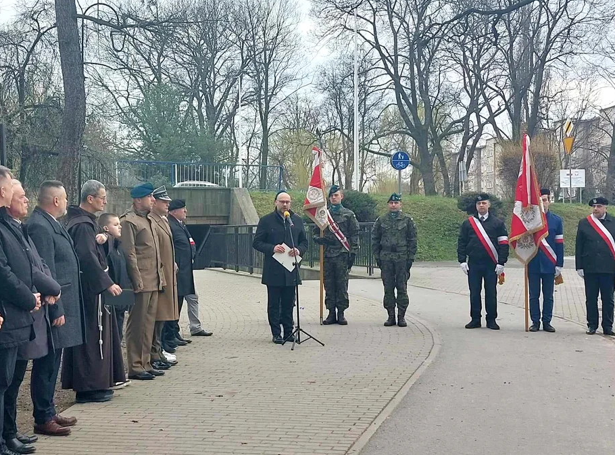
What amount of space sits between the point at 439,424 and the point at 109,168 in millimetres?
12739

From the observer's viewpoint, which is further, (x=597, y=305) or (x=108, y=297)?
(x=597, y=305)

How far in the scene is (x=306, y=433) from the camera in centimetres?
565

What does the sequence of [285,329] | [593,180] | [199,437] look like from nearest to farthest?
1. [199,437]
2. [285,329]
3. [593,180]

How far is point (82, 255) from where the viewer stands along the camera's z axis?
20.8 feet

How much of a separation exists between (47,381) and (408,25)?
112ft

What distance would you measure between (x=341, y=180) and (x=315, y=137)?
14.8 ft

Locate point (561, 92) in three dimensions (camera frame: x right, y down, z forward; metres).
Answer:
(14.03, -7.42, 40.30)

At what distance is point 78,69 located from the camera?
1105 cm

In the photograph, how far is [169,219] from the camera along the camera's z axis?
973 cm

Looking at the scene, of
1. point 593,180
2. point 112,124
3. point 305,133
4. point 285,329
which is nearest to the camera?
point 285,329

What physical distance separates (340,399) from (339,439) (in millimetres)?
1201

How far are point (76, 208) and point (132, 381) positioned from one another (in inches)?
80.5

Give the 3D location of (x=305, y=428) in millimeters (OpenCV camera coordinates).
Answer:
(-19, 1592, 5780)

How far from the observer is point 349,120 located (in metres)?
45.8

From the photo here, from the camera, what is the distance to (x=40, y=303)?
511cm

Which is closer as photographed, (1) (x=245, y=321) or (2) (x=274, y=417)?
(2) (x=274, y=417)

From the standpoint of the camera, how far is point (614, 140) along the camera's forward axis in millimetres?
49294

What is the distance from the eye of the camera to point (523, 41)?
109 feet

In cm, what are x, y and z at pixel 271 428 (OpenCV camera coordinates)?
(-29, 160, 581)

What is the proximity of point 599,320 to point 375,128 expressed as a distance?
1336 inches

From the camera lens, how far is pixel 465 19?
657 inches

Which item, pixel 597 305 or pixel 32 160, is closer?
pixel 597 305
